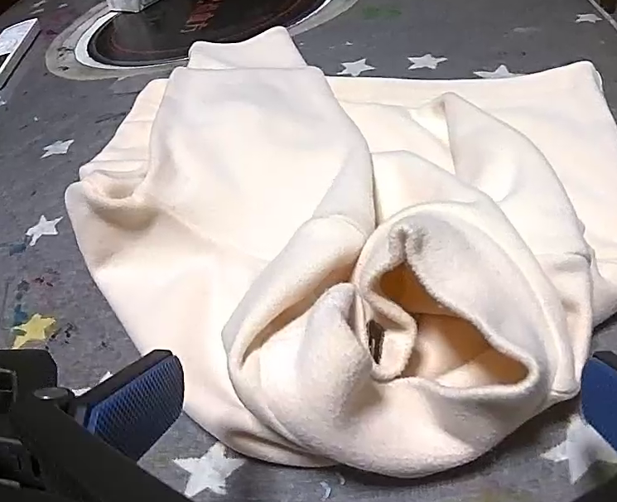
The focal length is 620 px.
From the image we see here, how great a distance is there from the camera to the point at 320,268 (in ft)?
0.602

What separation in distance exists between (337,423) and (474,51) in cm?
30.1

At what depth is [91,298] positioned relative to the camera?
0.272 m

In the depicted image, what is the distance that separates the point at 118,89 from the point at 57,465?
41.3 centimetres

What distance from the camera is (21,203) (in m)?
0.346

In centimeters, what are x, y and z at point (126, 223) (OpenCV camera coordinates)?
(-7.8, -1.1, 25.4)

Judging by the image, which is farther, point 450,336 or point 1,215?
point 1,215

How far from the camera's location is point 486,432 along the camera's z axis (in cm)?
17.1

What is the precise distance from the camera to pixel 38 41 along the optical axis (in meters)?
0.580

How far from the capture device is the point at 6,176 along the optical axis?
0.373 metres

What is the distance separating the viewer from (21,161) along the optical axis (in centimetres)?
38.5

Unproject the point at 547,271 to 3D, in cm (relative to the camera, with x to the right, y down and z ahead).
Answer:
(7.3, 0.7, 17.9)

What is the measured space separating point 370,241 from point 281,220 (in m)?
0.079

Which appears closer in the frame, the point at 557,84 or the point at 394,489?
the point at 394,489

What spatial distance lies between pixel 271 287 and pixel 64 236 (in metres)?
0.177

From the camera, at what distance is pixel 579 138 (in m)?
0.276

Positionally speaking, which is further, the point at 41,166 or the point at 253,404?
the point at 41,166
